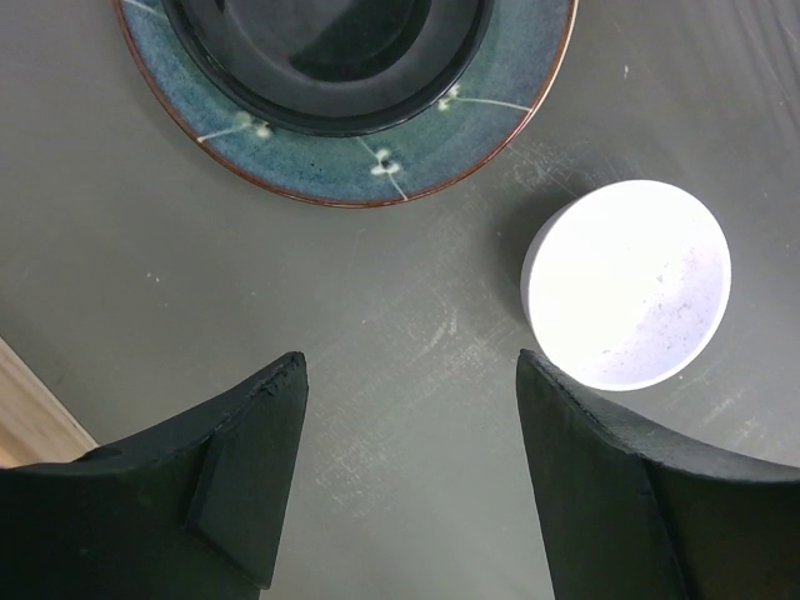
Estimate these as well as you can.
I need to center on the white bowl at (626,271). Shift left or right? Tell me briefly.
From what I can see, right.
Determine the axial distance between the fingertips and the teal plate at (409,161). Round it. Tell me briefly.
Approximately 13 cm.
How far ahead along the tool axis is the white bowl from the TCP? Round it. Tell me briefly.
The white bowl is 12 cm ahead.
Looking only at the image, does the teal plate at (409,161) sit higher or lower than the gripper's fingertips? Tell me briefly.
In the image, the teal plate at (409,161) appears higher than the gripper's fingertips.
